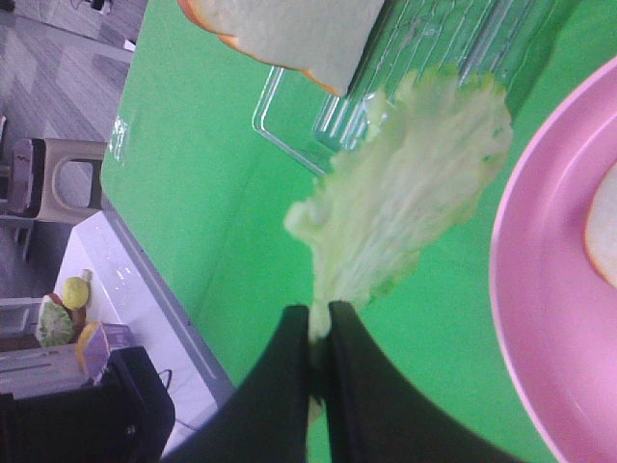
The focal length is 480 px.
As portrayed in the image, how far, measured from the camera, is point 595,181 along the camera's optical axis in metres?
0.21

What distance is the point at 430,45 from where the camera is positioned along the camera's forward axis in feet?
0.95

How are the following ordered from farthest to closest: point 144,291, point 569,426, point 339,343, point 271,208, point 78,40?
point 78,40, point 144,291, point 271,208, point 569,426, point 339,343

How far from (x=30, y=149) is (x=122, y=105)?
1302 mm

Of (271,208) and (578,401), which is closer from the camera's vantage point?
(578,401)

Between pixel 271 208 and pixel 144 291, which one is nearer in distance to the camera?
pixel 271 208

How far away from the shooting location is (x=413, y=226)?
0.13m

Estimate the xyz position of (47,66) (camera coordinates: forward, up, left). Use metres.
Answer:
(3.178, 0.965, 1.706)

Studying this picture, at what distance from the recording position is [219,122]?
0.45m

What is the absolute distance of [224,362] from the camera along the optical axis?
41.0cm

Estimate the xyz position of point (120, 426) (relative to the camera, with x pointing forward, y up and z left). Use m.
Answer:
(0.422, -0.185, 0.164)

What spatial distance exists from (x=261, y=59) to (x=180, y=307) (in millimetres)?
277

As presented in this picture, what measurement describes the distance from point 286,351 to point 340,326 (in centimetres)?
1.5

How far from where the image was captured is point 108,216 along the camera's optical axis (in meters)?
1.32

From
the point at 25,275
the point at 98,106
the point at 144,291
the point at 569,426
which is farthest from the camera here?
the point at 25,275

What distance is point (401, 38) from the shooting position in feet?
1.00

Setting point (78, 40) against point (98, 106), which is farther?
point (98, 106)

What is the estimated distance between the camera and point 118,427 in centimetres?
42.1

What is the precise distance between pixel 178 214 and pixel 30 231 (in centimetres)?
299.6

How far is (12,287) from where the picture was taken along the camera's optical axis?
3.23 meters

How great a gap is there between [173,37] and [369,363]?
0.51 metres

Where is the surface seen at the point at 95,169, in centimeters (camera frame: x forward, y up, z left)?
(218.5, 20.1, 96.0)

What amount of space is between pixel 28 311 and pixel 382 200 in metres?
1.46
